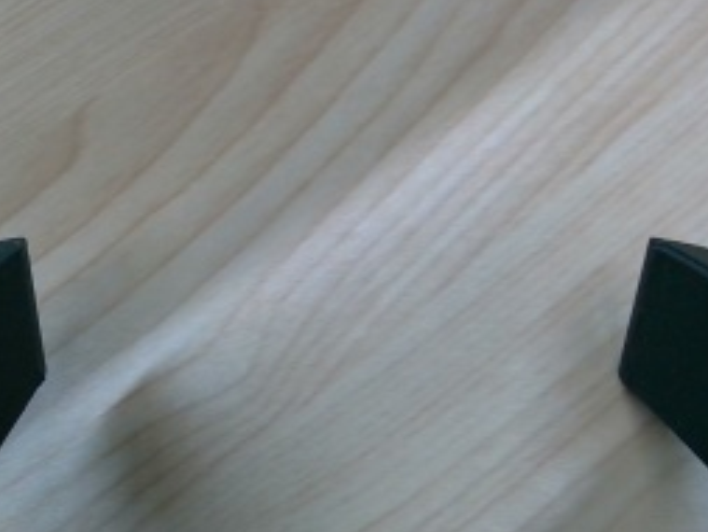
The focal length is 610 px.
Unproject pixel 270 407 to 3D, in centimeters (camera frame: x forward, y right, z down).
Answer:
(14.2, -2.0, 3.3)

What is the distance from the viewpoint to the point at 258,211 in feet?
0.541

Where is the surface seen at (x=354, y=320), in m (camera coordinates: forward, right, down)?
(0.151, -0.001, 0.013)

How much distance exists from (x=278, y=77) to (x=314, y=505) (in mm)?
124

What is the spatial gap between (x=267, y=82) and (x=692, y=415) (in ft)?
0.465

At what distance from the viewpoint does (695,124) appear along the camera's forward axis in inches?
6.73

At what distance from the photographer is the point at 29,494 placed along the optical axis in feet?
0.441

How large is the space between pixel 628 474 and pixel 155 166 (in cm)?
14.2

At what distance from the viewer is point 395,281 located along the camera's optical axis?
15.5 cm

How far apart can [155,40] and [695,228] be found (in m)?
0.167

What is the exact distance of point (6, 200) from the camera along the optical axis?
0.559ft

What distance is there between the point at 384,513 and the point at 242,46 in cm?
14.4

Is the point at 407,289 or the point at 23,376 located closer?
the point at 23,376

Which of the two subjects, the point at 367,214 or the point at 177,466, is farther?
the point at 367,214

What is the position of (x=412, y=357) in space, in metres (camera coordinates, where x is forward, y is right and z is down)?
(0.146, 0.013, 0.021)

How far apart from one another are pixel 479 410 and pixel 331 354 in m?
0.036

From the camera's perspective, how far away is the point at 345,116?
178 mm

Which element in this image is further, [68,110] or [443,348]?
[68,110]

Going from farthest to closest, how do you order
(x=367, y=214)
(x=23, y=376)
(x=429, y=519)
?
(x=367, y=214)
(x=429, y=519)
(x=23, y=376)

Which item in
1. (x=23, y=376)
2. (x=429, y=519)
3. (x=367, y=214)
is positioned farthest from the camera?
(x=367, y=214)

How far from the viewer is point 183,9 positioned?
0.201 metres

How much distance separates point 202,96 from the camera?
18.4cm

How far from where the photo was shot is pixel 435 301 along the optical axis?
15.2cm
